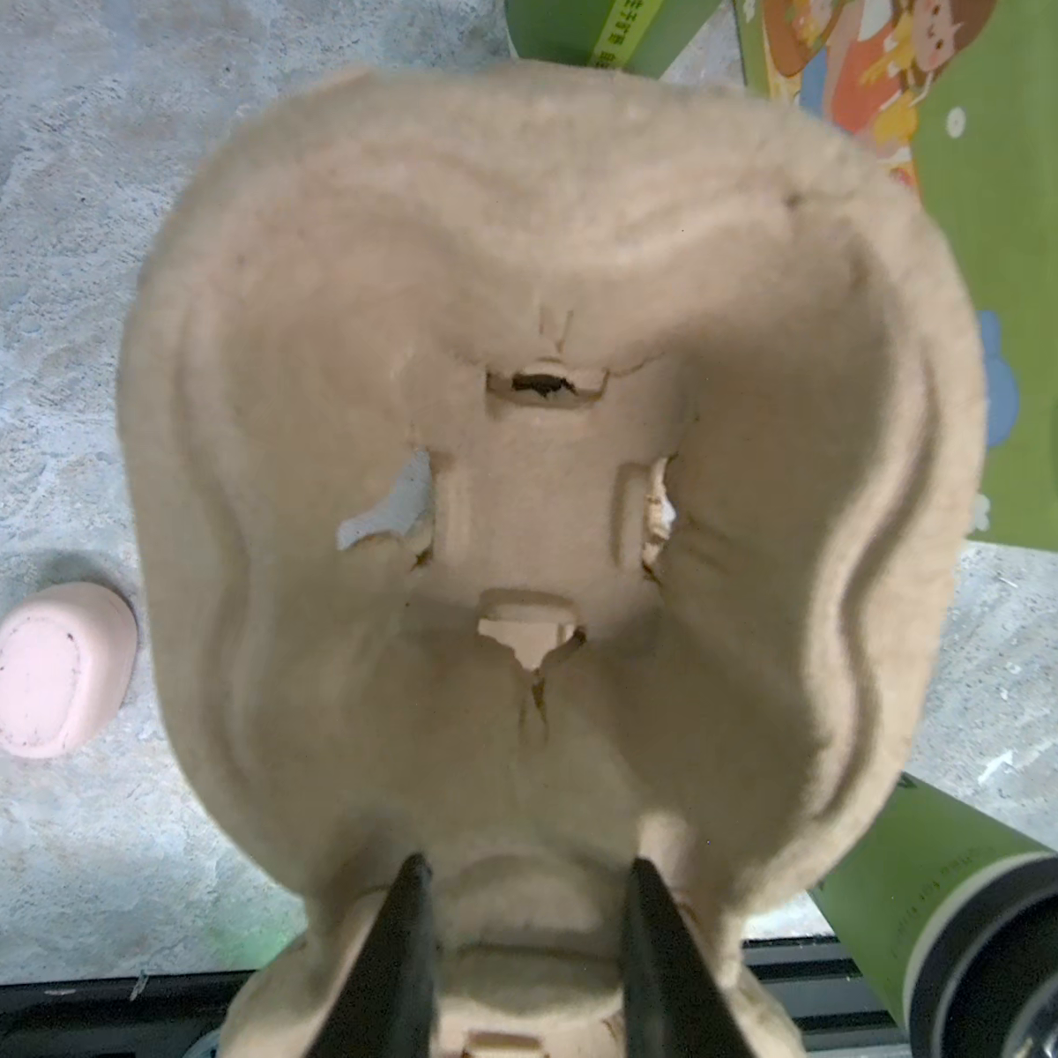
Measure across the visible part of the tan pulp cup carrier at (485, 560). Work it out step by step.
Physical size ~ 10.2 cm
Edge pixels: (143, 560), (955, 560)
Size in pixels = 955 - 143 = 812 px
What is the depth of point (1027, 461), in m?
0.167
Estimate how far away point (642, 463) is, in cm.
10.8
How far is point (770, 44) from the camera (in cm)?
22.0
